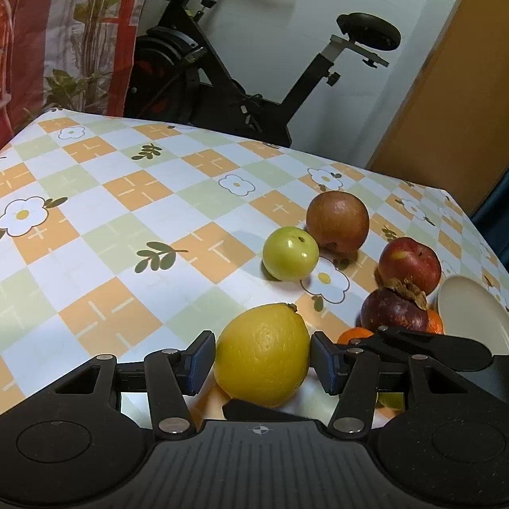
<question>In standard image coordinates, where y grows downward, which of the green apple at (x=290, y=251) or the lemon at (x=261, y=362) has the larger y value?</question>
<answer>The lemon.</answer>
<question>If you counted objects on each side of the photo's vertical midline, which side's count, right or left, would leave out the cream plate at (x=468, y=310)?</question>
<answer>Left.</answer>
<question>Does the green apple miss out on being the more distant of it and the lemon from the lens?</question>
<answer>No.</answer>
